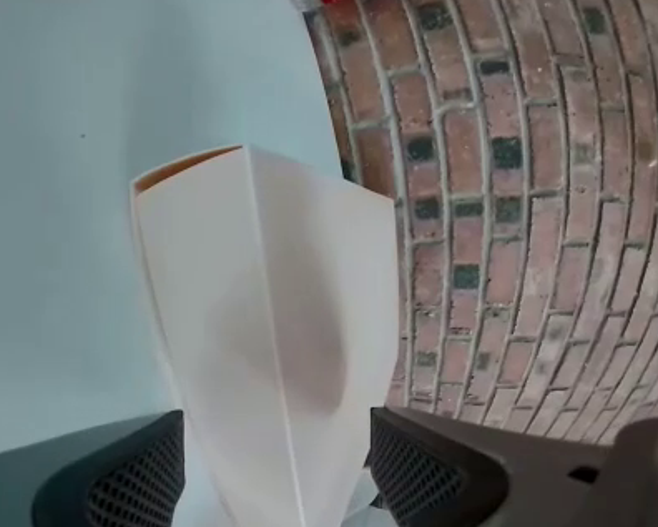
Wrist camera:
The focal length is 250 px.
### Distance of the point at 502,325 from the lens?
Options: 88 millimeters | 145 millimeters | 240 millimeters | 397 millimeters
397 millimeters

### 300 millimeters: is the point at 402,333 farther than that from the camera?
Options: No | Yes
Yes

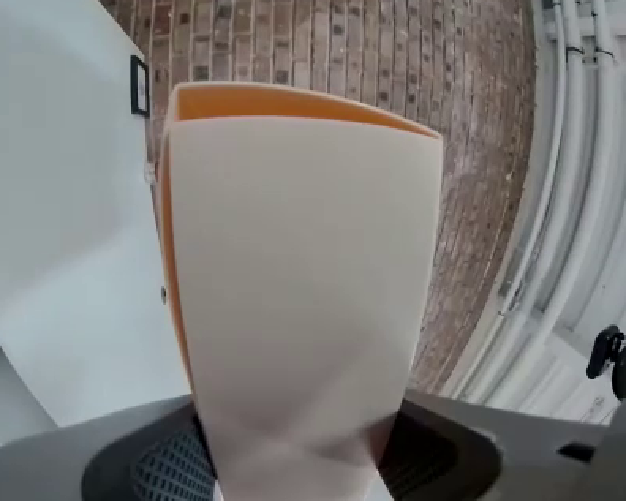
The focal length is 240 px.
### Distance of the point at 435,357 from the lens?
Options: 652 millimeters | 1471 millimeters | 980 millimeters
1471 millimeters

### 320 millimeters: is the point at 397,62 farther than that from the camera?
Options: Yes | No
Yes

